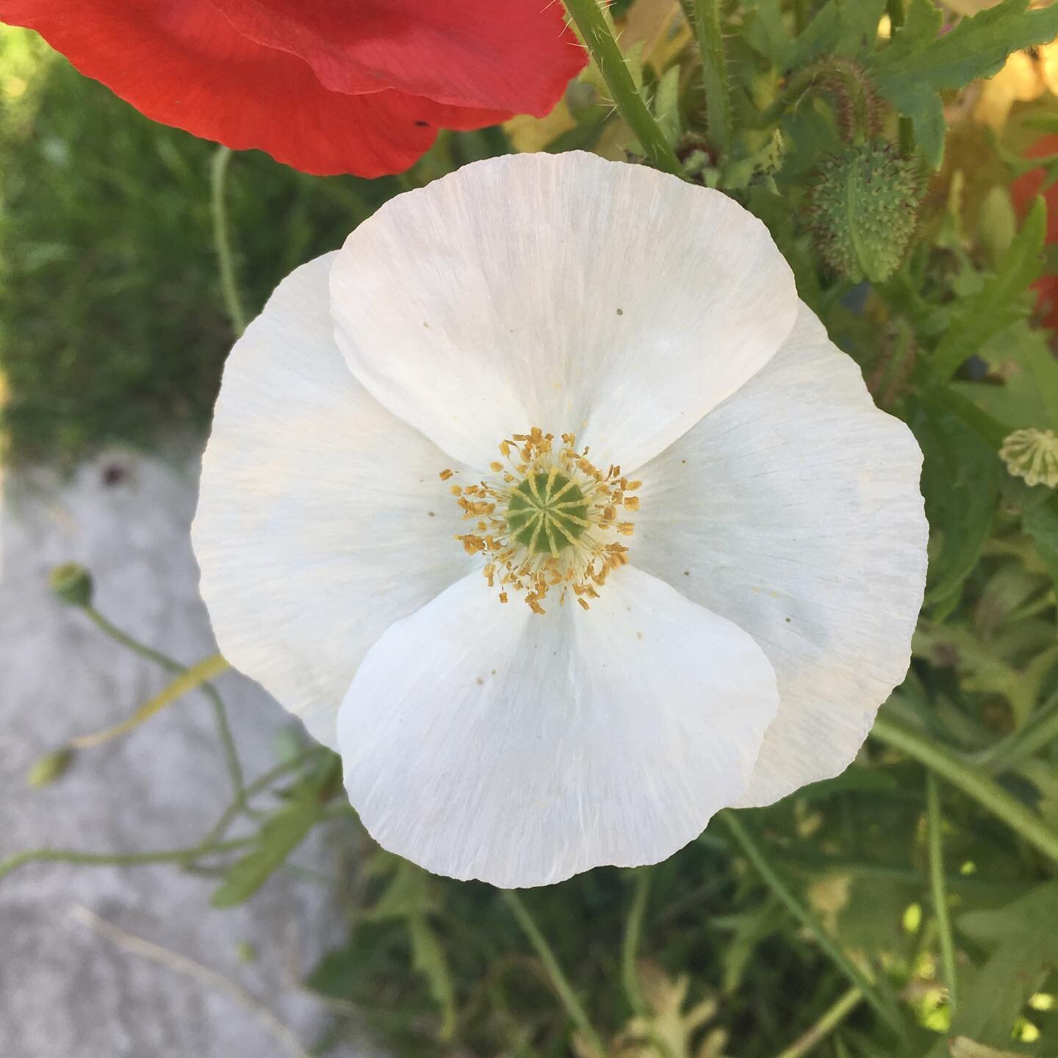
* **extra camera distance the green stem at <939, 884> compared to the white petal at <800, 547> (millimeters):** 28
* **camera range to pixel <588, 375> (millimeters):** 149
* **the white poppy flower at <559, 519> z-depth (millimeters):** 154
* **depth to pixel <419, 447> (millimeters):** 155
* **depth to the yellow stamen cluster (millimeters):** 153
